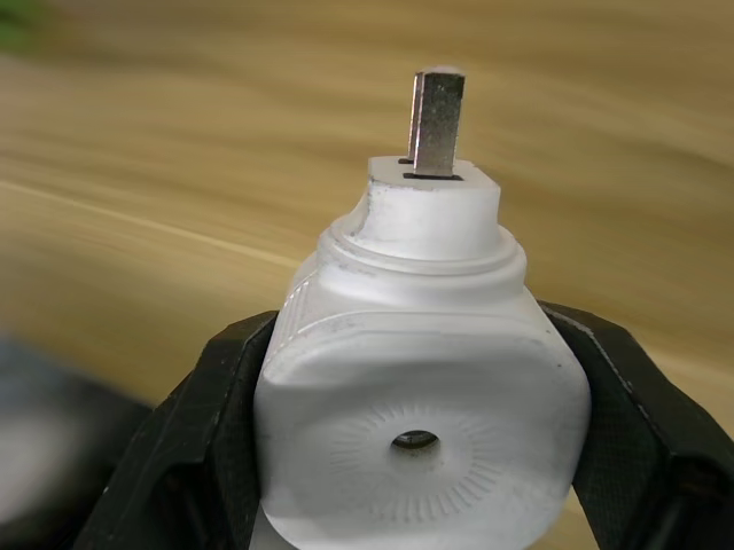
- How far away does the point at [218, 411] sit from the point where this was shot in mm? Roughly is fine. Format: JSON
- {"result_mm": 62}
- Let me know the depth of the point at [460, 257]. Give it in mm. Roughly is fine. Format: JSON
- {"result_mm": 71}
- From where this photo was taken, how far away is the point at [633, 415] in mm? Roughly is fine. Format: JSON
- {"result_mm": 62}
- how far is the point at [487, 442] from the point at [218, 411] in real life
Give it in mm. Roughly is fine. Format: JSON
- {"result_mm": 44}
